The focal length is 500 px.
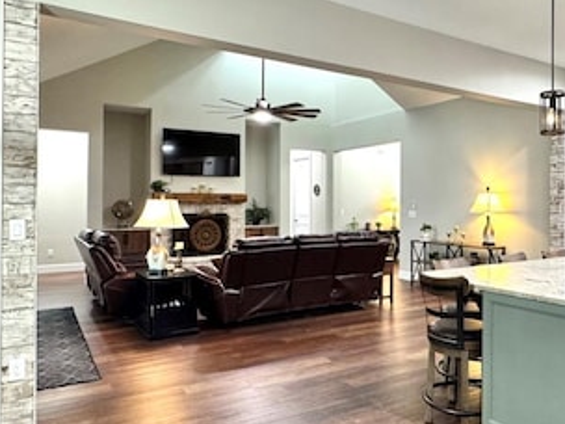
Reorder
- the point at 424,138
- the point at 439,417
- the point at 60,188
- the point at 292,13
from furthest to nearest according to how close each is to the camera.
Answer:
the point at 60,188 > the point at 424,138 > the point at 292,13 > the point at 439,417

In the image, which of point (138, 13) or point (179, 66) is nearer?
point (138, 13)

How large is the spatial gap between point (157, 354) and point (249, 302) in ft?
3.95

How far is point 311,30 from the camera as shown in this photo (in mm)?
3895

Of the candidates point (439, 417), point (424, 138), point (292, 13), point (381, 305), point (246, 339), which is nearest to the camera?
point (439, 417)

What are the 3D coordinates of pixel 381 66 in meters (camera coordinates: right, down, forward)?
(0.90, -1.28, 4.25)

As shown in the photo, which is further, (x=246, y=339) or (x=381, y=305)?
(x=381, y=305)

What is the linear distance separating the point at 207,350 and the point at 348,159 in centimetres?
802

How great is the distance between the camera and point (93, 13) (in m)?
3.20

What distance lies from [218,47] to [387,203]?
8.75 metres

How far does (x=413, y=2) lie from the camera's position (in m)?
3.91

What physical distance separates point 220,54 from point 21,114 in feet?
26.4

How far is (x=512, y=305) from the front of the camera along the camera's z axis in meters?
2.48

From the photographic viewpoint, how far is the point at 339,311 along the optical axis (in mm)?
6224

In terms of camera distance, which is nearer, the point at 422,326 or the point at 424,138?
the point at 422,326

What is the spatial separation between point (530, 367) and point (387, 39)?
3008mm

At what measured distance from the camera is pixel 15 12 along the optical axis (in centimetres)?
303

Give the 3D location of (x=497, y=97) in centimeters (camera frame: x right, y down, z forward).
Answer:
(233, -123, 506)

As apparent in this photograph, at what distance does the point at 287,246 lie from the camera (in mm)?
5481

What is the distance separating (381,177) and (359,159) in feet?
2.44

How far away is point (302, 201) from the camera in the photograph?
13.3m

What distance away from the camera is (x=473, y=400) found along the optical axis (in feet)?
10.6

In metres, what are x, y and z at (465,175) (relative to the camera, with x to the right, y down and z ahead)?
(2.91, -0.57, 7.45)
